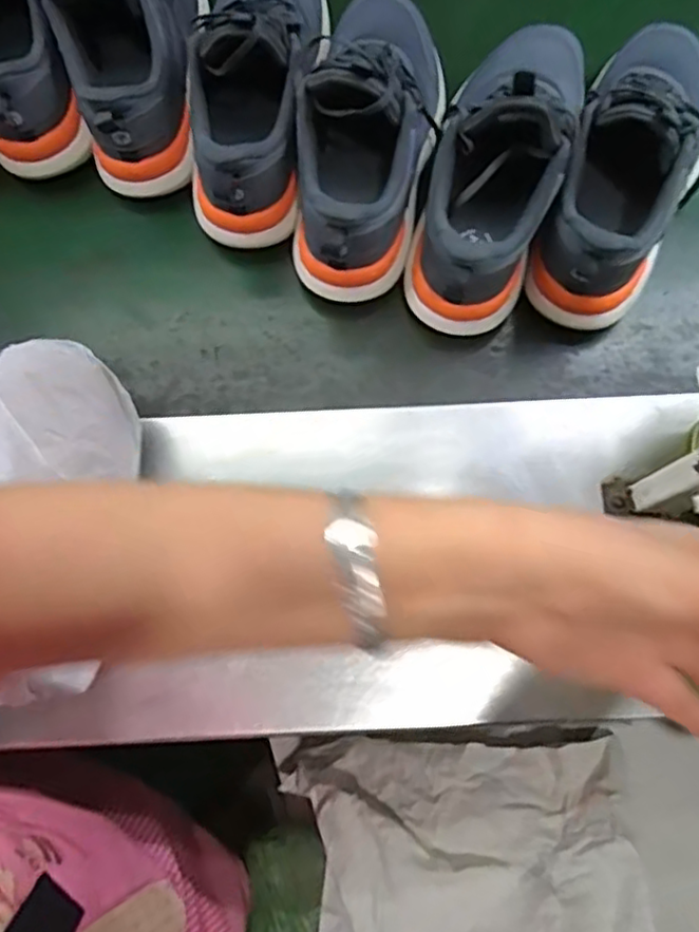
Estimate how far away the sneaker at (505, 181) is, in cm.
56.0
